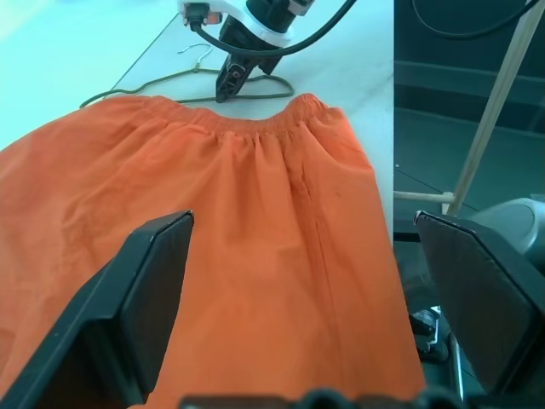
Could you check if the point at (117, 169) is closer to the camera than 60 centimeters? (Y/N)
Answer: Y
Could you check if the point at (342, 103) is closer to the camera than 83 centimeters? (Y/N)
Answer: Y
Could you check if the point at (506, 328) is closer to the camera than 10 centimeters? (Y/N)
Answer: Y
